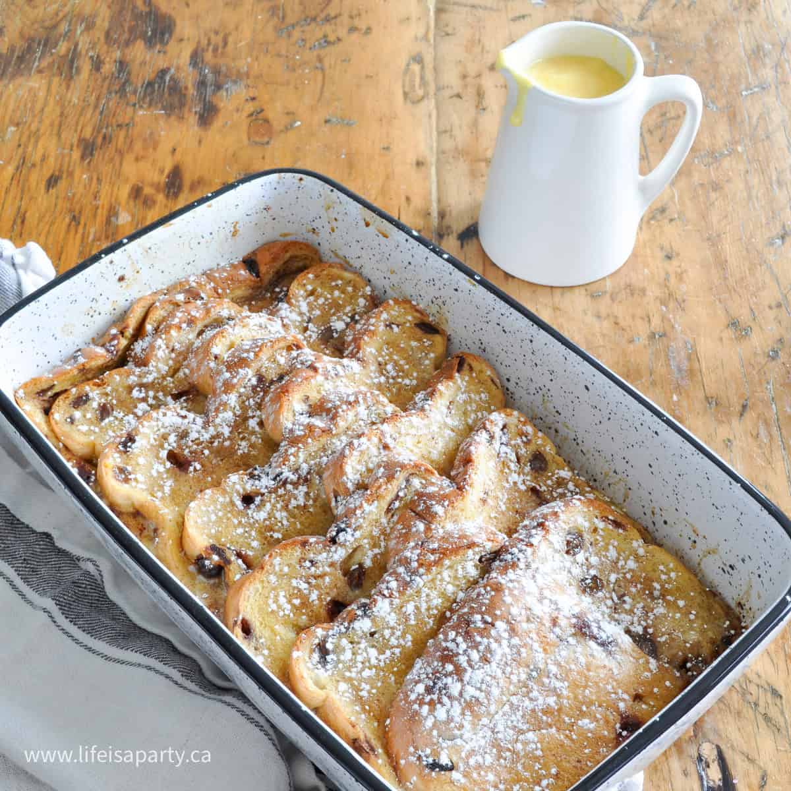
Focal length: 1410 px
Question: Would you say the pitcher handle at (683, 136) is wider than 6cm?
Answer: No.

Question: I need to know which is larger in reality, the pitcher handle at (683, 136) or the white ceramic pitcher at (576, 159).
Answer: The white ceramic pitcher.

